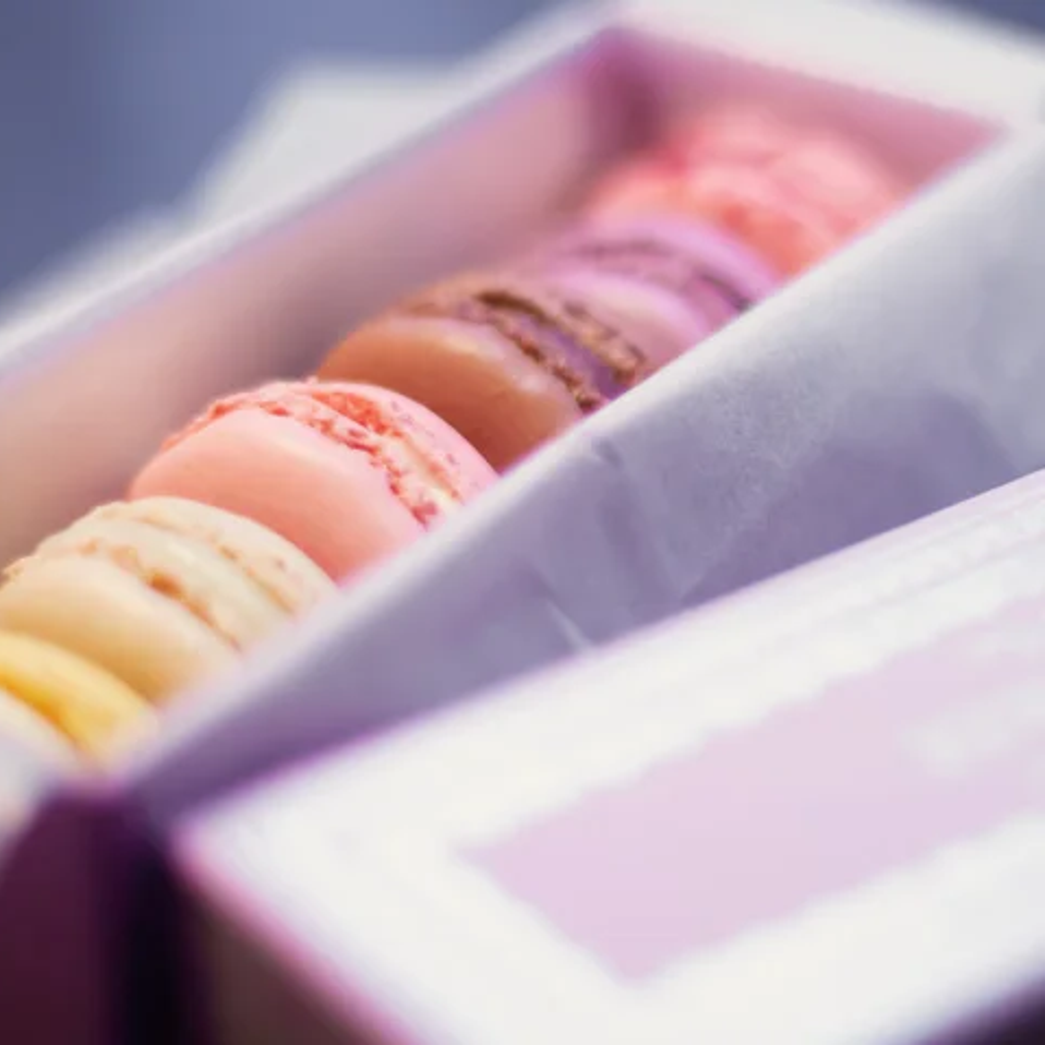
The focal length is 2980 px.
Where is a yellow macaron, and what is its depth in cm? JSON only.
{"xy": [33, 683], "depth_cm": 32.6}
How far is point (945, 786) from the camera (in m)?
0.312
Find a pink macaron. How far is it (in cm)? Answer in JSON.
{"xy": [323, 467], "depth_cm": 35.4}
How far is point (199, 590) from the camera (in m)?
0.337
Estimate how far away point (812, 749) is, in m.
0.314
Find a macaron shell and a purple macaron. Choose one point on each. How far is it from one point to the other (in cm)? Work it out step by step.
Macaron shell: at (758, 184), depth: about 44.2 cm
Purple macaron: at (657, 278), depth: about 41.1 cm
Difference in the image plane: about 2.4 cm
Depth difference = 44.2 - 41.1 = 3.1 cm
Distance = sqrt(difference in the image plane^2 + depth difference^2) = sqrt(2.4^2 + 3.1^2) = 3.9 cm
